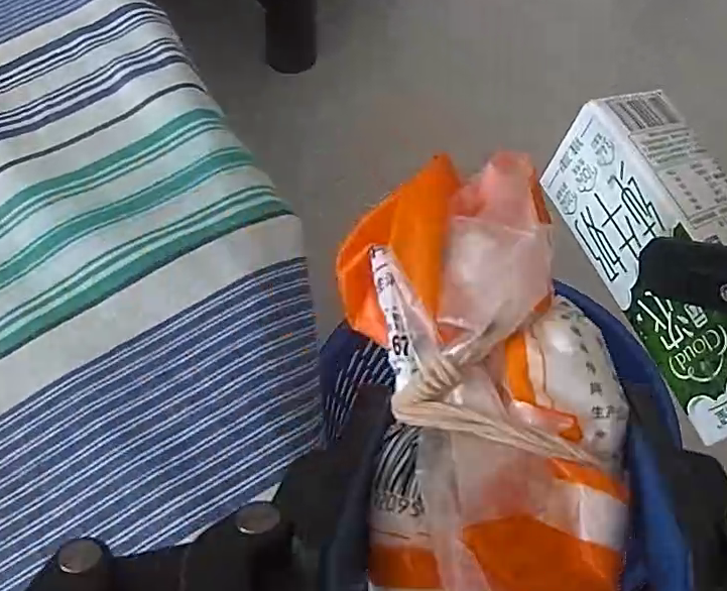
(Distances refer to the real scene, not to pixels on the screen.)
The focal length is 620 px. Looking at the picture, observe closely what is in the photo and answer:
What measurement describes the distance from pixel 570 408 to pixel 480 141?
0.687m

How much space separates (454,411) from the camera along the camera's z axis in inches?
3.89

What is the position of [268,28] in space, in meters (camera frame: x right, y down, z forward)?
(-0.133, -0.331, 0.733)

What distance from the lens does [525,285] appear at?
107mm

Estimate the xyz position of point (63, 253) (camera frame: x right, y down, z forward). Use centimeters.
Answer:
(-8.9, -1.0, 16.6)

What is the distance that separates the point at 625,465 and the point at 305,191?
0.619 m

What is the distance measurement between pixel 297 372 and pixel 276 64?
2.278ft

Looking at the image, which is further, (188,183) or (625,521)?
(188,183)

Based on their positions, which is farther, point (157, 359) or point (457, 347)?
point (157, 359)

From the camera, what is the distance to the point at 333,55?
78.9cm

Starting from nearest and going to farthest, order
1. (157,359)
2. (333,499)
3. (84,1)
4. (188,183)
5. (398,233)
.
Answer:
(333,499) → (398,233) → (157,359) → (188,183) → (84,1)

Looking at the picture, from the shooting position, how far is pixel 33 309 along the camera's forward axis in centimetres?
15.9

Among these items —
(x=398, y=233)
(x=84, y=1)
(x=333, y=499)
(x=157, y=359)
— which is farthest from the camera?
(x=84, y=1)

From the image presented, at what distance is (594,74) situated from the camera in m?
0.825

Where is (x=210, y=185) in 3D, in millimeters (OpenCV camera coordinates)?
(-47, -32, 183)

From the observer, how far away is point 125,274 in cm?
16.6

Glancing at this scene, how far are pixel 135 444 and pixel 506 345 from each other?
0.315 ft

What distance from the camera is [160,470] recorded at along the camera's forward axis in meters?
0.143

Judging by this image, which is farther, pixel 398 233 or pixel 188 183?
pixel 188 183

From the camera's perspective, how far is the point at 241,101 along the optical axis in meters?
0.739

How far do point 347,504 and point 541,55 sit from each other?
0.873 m

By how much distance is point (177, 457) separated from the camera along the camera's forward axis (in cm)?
14.4

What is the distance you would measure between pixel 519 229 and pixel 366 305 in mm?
32
